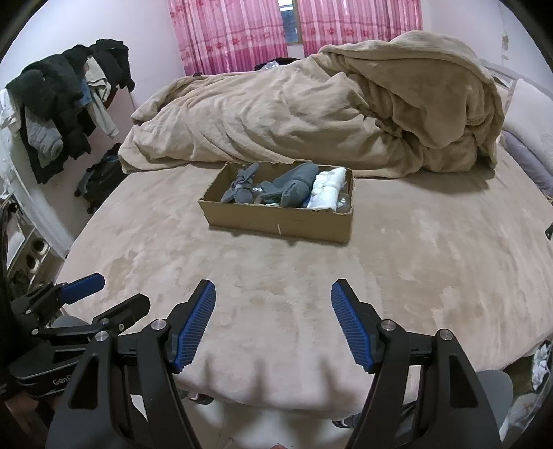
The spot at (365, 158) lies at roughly 16.8 inches from the camera.
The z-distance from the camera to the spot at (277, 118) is 17.2 inches.
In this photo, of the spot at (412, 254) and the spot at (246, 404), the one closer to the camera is the spot at (246, 404).
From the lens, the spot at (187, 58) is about 78.6 inches away.
